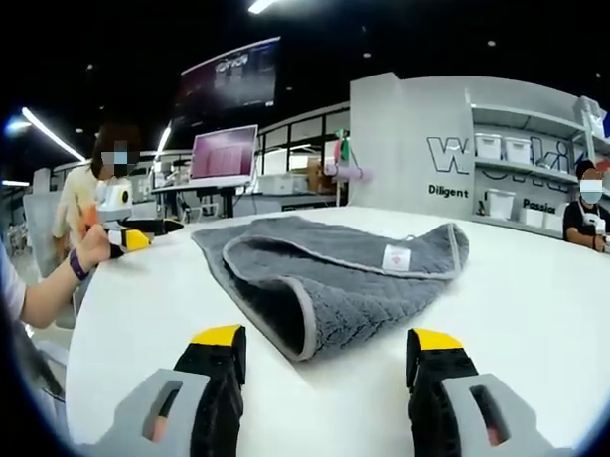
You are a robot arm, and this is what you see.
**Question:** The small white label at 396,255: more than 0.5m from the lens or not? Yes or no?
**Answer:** No.

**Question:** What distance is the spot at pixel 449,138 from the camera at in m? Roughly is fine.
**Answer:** 2.0

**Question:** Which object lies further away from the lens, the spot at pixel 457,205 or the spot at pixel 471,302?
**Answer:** spot at pixel 457,205

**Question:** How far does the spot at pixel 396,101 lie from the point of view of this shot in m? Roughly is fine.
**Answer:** 2.3

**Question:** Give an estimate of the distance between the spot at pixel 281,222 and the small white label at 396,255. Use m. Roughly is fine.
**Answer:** 0.4

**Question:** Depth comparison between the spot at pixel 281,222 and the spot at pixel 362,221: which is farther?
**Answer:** spot at pixel 362,221

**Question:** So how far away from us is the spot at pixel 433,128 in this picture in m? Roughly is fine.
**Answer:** 2.1

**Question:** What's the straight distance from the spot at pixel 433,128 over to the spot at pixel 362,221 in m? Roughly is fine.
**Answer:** 2.4

